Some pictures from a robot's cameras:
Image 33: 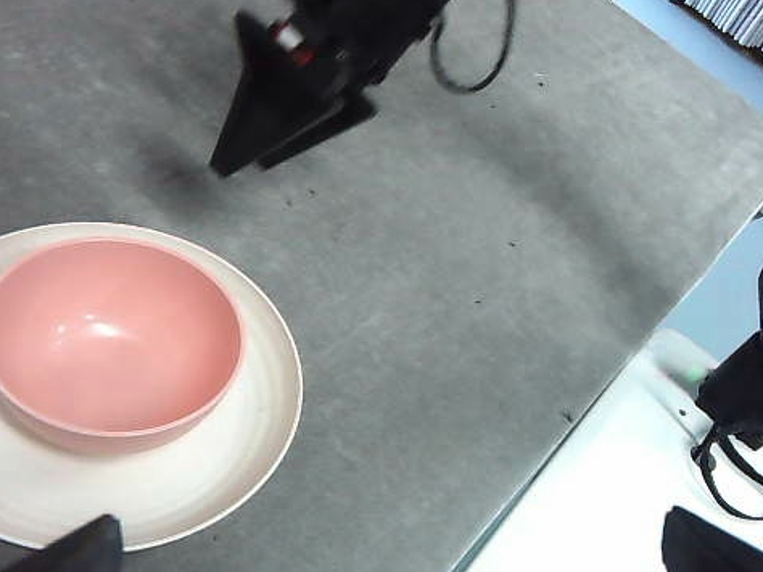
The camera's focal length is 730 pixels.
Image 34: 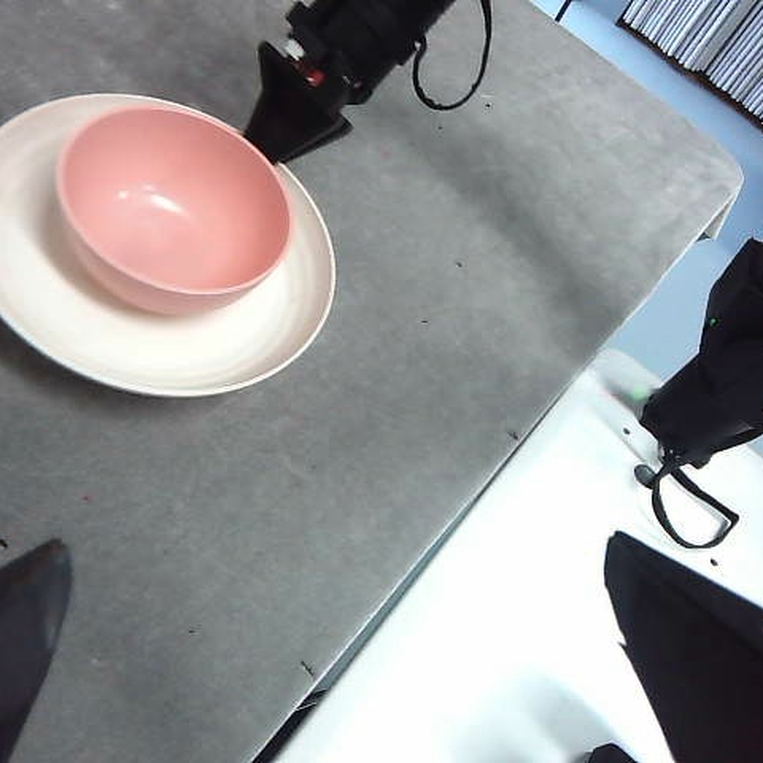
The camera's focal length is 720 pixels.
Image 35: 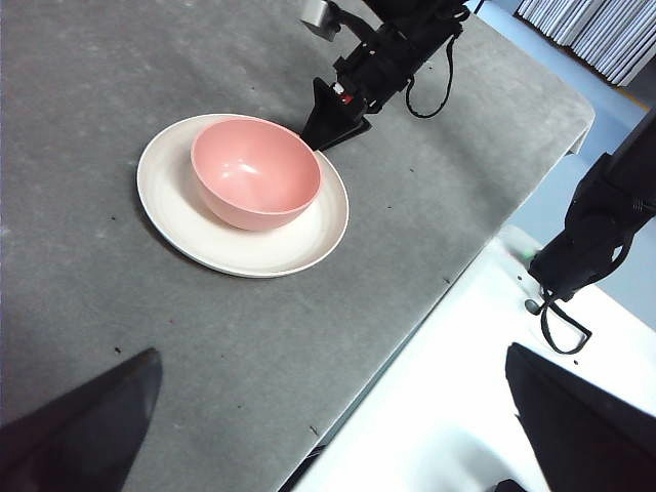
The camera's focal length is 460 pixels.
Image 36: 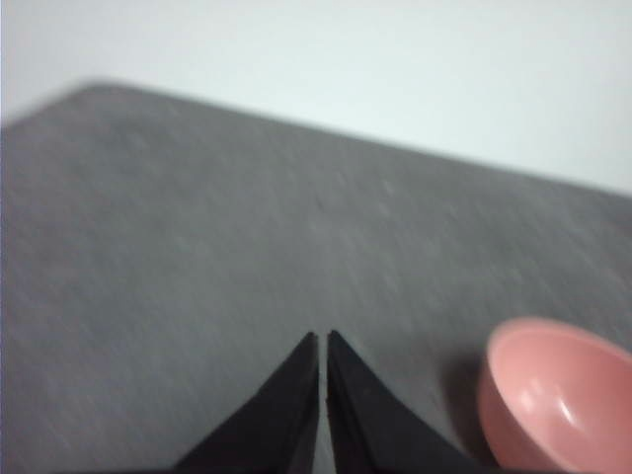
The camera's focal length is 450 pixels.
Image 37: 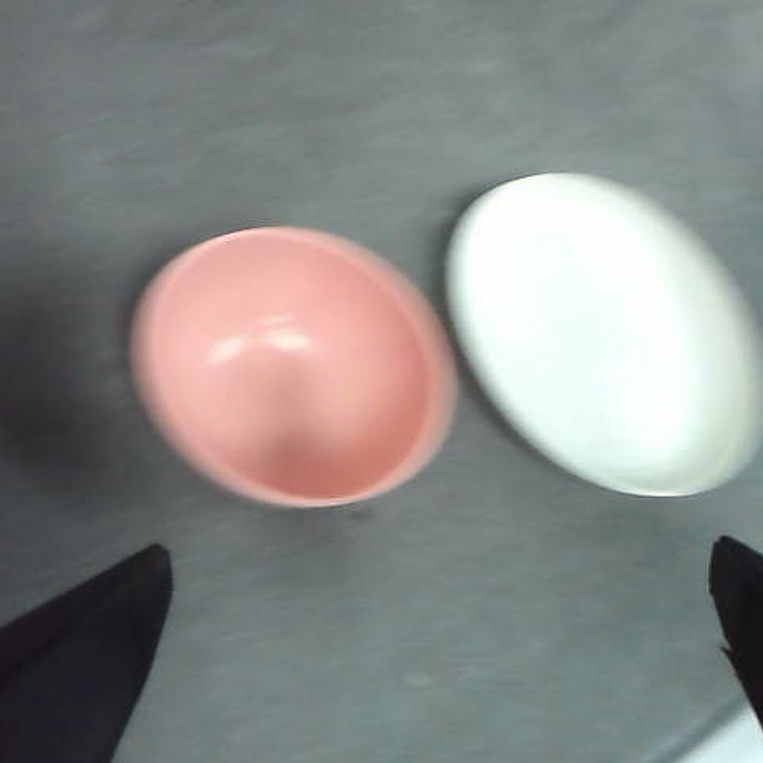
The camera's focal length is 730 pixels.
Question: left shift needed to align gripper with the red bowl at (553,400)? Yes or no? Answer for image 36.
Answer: no

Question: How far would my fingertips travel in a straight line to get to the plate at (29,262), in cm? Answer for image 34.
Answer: 36.2

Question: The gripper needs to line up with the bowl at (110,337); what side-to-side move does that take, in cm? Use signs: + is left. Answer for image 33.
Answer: +16.1

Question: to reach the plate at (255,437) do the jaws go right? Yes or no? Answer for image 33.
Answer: no

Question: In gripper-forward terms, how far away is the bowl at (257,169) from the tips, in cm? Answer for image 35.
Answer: 37.7

